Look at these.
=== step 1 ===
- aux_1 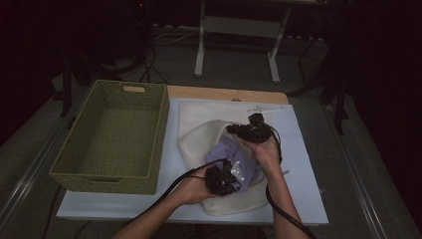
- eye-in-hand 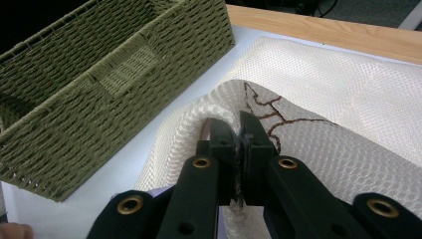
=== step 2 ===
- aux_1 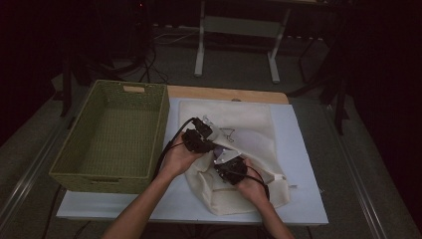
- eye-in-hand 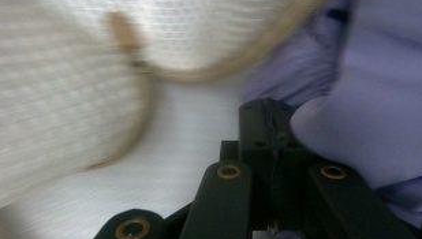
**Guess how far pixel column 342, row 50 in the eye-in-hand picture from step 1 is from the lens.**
318 millimetres

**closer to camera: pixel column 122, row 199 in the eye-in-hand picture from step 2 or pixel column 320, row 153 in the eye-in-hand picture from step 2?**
Pixel column 320, row 153 in the eye-in-hand picture from step 2

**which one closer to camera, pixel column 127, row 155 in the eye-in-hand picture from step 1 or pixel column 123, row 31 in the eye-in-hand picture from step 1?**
Pixel column 127, row 155 in the eye-in-hand picture from step 1

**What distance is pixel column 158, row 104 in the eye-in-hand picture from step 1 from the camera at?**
341 millimetres

